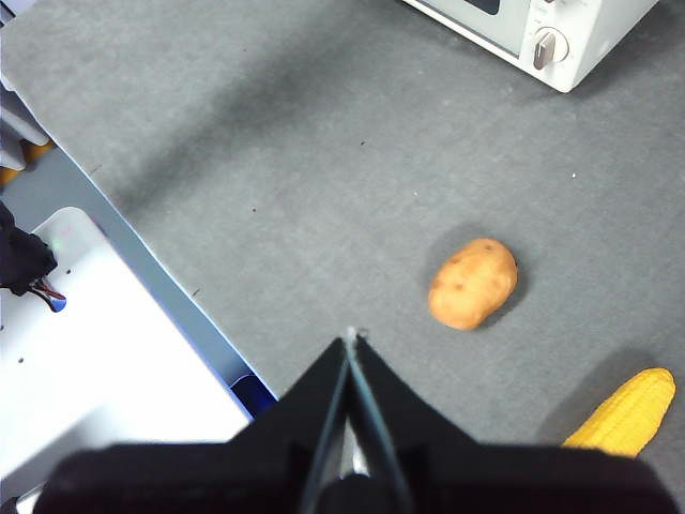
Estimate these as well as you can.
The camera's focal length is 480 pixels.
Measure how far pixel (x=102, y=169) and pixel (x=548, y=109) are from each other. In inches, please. 20.7in
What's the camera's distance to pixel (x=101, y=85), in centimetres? Close to 64.2cm.
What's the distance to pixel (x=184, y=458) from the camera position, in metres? Close to 0.055m.
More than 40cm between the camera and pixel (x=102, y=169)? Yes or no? yes
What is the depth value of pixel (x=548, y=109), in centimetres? The camera is 53.0cm from pixel (x=548, y=109).
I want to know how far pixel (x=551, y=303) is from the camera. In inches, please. Pixel (x=551, y=303) sits about 18.0in away.
